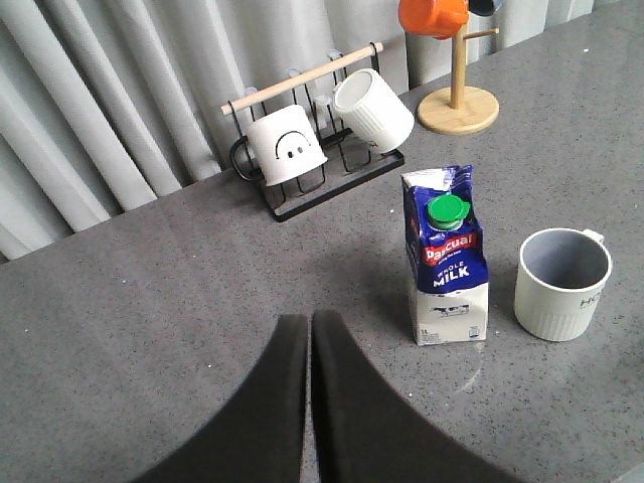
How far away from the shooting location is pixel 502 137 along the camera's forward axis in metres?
0.789

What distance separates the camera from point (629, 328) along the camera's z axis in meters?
0.529

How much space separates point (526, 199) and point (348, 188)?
0.843 feet

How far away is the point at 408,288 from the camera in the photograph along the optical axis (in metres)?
0.577

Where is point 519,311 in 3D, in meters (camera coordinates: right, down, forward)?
(0.218, 0.102, 0.548)

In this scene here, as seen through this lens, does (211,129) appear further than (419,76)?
No

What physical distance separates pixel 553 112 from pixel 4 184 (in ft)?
2.791

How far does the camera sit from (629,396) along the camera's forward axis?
48.4cm

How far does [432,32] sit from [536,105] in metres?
0.237

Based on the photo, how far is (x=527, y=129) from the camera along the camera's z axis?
78.8 cm

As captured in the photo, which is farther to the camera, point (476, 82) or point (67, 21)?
point (476, 82)

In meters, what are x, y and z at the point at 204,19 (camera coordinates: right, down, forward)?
(-0.165, -0.280, 0.696)

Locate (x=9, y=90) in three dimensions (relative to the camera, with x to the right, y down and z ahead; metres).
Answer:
(-0.409, -0.169, 0.649)

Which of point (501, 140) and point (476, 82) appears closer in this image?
point (501, 140)

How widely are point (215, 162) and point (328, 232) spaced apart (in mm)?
273

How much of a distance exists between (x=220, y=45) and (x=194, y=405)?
1.624 feet

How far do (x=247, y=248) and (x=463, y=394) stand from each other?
14.08 inches

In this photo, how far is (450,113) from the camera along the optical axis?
84.5 centimetres

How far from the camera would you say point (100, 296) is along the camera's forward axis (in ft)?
2.306

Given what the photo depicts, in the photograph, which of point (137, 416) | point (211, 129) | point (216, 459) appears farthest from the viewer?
point (211, 129)

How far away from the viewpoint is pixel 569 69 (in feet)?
2.848

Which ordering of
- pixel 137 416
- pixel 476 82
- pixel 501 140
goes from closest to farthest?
pixel 137 416, pixel 501 140, pixel 476 82

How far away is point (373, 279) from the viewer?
645 millimetres
